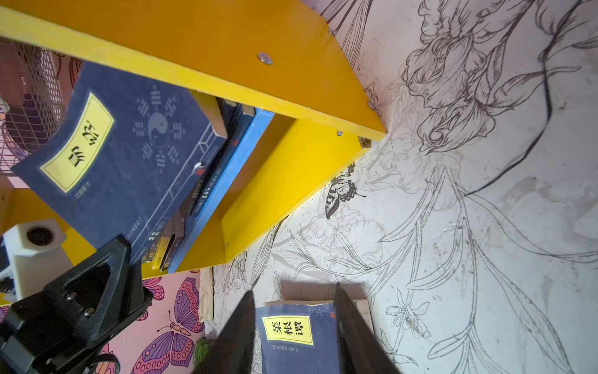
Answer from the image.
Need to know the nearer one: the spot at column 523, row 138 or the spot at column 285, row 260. The spot at column 523, row 138, I think.
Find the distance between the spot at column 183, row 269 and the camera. 49.6 cm, roughly.
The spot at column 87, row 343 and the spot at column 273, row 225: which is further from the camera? The spot at column 273, row 225 is farther.
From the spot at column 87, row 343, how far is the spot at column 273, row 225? It's about 25.4 cm.
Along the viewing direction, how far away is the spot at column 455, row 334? Roughly 16.8 cm.
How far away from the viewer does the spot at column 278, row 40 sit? The camera is 18.0 cm from the spot at column 278, row 40.
